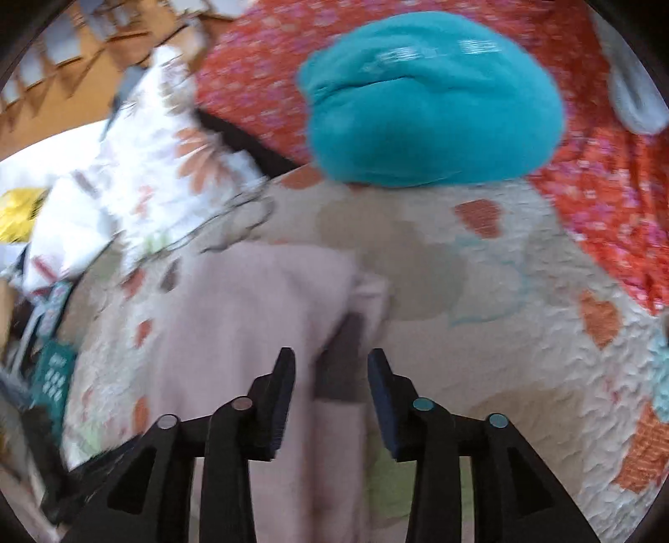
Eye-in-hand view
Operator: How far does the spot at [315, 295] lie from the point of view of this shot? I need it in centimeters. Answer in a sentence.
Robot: The range from the camera to the spot at [315, 295] is 23.5 cm.
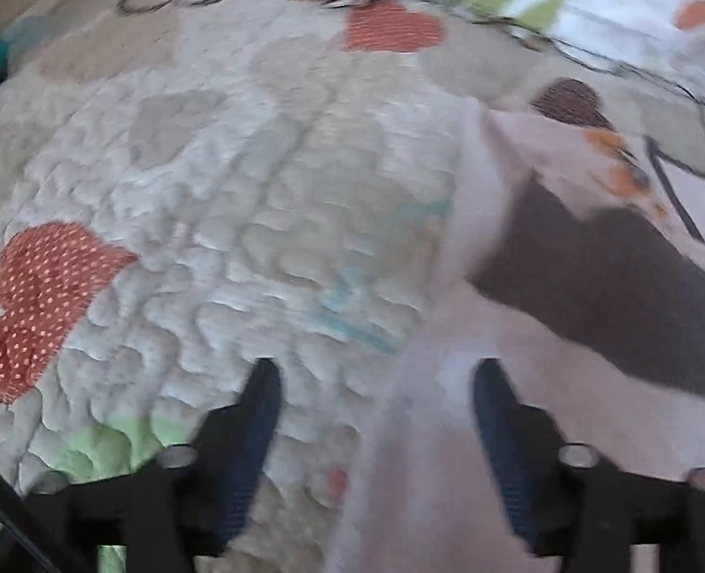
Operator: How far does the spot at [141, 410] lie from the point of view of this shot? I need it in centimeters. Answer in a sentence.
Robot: The range from the camera to the spot at [141, 410] is 15.8 cm.
